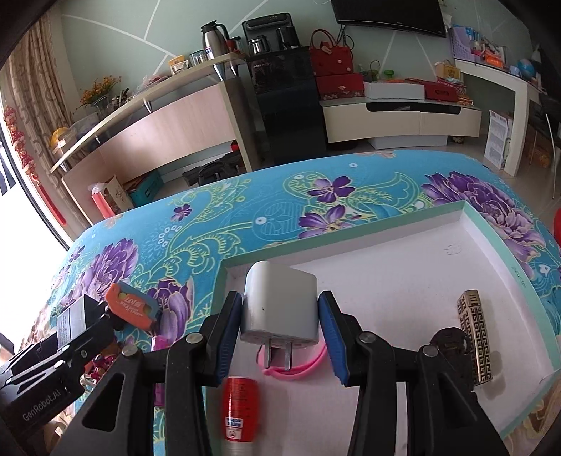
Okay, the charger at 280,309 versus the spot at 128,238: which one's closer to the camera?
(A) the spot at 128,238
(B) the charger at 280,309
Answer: B
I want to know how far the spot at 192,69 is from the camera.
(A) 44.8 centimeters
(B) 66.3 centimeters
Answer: B
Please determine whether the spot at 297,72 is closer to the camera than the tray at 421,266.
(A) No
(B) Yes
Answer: A
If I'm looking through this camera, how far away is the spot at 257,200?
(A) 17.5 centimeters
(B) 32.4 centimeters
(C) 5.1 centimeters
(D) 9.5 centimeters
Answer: B
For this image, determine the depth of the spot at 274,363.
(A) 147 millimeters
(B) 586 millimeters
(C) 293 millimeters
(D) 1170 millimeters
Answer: A
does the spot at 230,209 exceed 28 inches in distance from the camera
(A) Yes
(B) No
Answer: B
